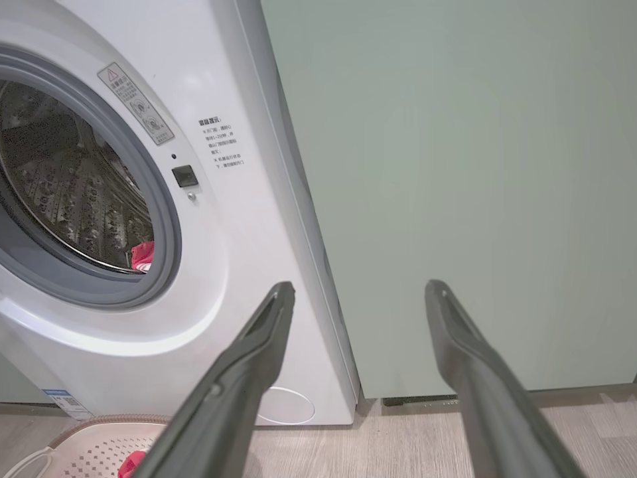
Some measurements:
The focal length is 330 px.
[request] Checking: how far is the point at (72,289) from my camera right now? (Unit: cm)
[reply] 53.1 centimeters.
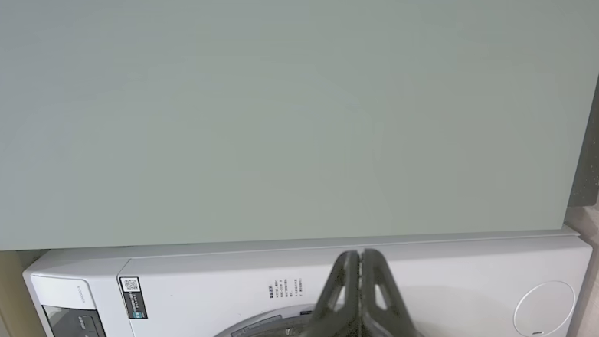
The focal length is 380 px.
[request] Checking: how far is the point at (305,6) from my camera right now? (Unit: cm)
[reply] 47.2 centimeters.
